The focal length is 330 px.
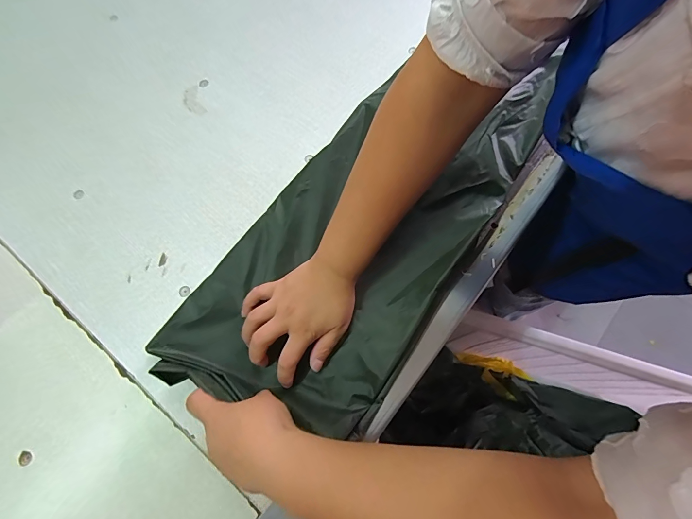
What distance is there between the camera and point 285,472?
0.235 m

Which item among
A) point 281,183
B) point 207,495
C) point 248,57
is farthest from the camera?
point 248,57

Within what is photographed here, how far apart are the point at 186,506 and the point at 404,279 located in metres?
0.339

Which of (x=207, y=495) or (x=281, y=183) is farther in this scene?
(x=281, y=183)

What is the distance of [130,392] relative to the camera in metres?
0.385

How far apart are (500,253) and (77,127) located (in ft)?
2.037

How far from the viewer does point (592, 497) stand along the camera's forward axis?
0.189 m

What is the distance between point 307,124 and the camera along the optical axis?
0.487 metres

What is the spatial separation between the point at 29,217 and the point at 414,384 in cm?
54.7

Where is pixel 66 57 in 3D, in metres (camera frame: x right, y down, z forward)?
(-0.445, -0.323, 0.529)

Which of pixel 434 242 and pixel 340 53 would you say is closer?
pixel 434 242

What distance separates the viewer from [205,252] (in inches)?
16.95

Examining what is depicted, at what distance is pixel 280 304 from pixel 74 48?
552mm

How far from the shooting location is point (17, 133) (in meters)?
0.481

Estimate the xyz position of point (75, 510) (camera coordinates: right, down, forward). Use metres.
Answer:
(-0.285, 0.264, 0.349)

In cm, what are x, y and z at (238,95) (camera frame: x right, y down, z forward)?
(-16.3, -25.0, 50.5)

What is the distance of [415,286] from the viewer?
389 millimetres

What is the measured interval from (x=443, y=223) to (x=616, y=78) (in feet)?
0.707

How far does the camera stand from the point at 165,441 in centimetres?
37.0

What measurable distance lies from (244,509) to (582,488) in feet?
1.046

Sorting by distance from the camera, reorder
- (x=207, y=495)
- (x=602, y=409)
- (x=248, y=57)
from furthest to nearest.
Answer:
(x=602, y=409)
(x=248, y=57)
(x=207, y=495)

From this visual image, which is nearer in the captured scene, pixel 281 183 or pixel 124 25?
pixel 281 183

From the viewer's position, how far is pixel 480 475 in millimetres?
218
